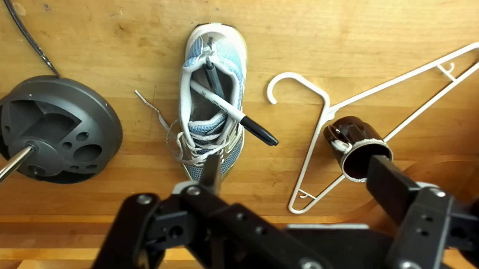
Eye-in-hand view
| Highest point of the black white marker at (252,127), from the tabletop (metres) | 0.134 |
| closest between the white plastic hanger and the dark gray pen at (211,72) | dark gray pen |
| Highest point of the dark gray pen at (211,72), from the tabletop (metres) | 0.109 |
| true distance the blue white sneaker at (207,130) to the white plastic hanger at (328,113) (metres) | 0.217 |
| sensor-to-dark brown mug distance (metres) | 0.390 |
